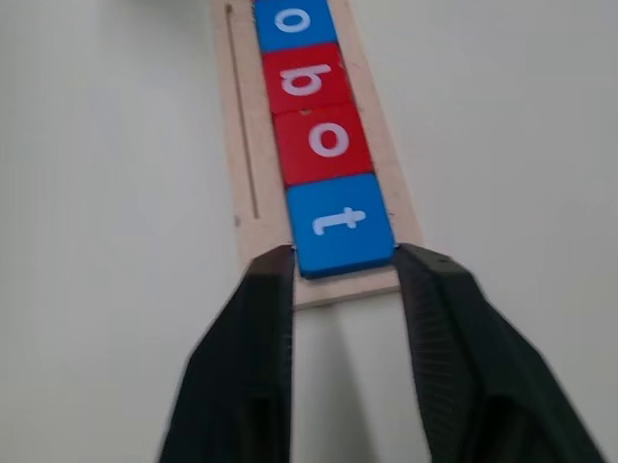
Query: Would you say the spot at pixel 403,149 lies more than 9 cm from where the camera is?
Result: yes
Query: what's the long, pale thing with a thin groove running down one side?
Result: it's a wooden holder with a row of letter tiles in it.
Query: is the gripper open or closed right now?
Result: it's open, with a gap between the fingers
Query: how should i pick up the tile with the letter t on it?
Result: grip it gently by its opposite side edges and lift it straight up out of the holder.
